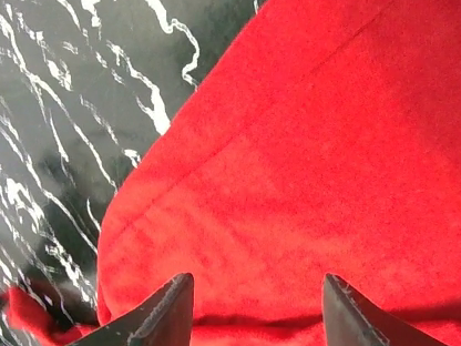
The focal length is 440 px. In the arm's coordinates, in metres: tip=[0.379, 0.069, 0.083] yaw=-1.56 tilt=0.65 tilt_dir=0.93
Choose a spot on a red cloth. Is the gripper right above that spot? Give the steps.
Red cloth: at (398, 133)
Spot straight below the gripper: (335, 208)
Error right in the image ~ 0.024 m
Error up in the image ~ 0.039 m
Image right, in the arm's axes = (cos(yaw), sin(yaw)) = (cos(-1.56), sin(-1.56)) = (0.011, -1.000)
Image up, in the arm's axes = (-sin(yaw), cos(yaw)) = (1.000, 0.011)
Move = error right * image right + error up * image up = 0.024 * (0.011, -1.000) + 0.039 * (1.000, 0.011) = (0.039, -0.024) m
Goal = tip + move = (0.379, 0.069) + (0.039, -0.024) = (0.418, 0.045) m
Distance to move = sqrt(0.039**2 + (-0.024)**2) = 0.046 m
Lined up (within 0.02 m)? 0.046 >= 0.02, so no
